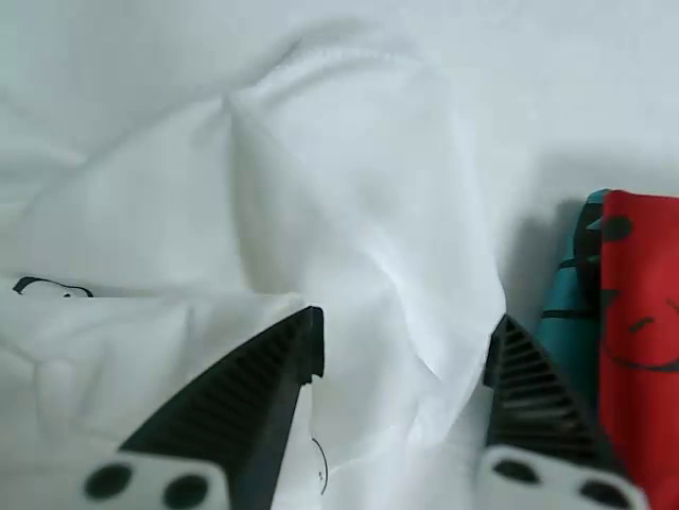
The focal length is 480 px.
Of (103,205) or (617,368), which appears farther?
(103,205)

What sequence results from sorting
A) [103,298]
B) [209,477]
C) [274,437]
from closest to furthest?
[209,477]
[274,437]
[103,298]

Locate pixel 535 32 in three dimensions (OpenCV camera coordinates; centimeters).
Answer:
(7.4, -8.9, 19.2)

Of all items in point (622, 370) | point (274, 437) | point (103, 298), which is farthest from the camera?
point (103, 298)

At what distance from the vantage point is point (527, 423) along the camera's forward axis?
8.8 cm

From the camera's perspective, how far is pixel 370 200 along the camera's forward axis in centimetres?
18.5

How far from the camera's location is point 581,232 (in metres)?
0.177

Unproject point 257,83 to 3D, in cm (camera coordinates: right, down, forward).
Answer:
(-3.5, -6.5, 18.2)

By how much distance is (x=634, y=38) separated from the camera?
195 millimetres

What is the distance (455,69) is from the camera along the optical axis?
18.9 centimetres

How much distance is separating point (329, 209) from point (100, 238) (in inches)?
3.33

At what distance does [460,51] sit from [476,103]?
2.1 centimetres

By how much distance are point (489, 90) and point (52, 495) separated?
18.5 centimetres

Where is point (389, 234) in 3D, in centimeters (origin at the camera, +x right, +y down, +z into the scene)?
(1.6, -0.8, 18.5)

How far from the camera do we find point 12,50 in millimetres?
175

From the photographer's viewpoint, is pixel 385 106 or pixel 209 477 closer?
pixel 209 477

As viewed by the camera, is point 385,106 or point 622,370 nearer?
point 622,370

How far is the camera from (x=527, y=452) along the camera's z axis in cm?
8.1

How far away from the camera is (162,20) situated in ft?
0.589

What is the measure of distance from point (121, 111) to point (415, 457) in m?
0.171

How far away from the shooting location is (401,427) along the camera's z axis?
177 millimetres

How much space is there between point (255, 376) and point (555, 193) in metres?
0.143

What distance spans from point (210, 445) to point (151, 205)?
0.117 metres
